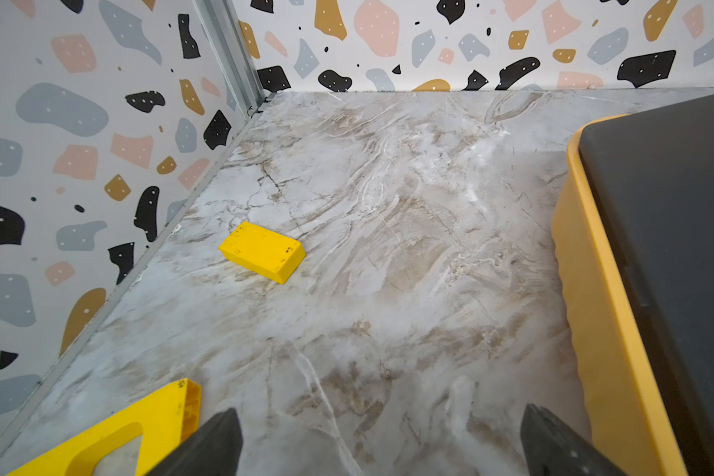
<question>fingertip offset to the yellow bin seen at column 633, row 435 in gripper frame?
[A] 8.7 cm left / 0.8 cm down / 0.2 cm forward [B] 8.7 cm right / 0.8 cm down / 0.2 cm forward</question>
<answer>B</answer>
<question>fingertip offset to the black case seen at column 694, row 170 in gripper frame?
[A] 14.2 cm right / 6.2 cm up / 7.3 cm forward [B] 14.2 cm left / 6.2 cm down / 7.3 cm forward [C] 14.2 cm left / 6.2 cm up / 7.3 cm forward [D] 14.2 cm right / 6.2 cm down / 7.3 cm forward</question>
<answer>A</answer>
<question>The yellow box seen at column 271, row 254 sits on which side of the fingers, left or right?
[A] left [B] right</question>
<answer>A</answer>
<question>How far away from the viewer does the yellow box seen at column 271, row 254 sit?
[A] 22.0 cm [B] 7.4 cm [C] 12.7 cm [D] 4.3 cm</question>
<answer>A</answer>
